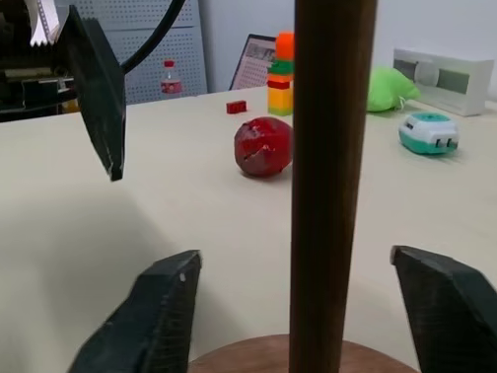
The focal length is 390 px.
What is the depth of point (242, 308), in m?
0.212
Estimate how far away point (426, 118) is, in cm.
41.8
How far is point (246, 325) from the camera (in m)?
0.200
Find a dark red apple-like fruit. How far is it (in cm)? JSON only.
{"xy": [264, 139], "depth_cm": 35.2}
